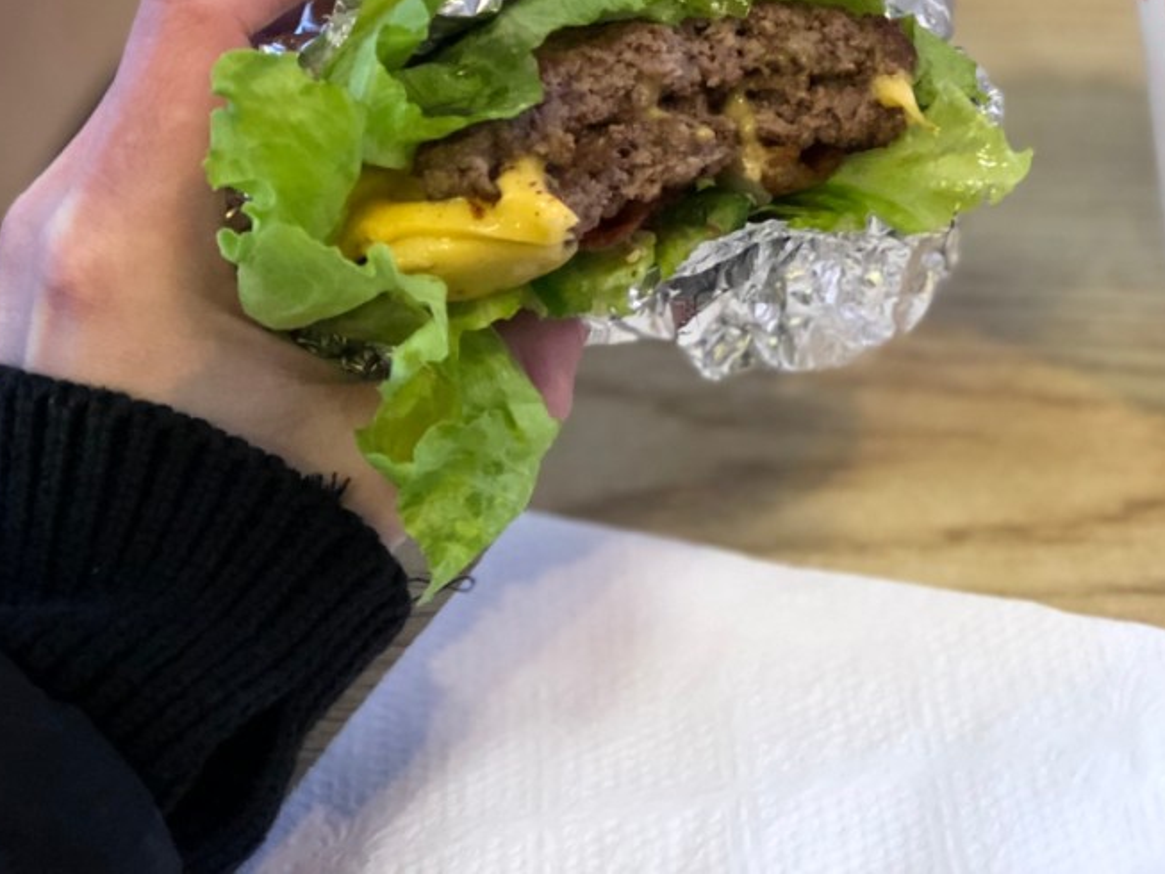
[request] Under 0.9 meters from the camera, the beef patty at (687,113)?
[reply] yes
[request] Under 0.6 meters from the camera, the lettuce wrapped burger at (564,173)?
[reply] yes
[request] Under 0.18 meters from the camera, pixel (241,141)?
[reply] no
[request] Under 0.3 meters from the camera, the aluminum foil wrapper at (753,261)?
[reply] no
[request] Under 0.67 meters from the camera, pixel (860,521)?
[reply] yes
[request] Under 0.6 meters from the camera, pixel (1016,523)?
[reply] yes
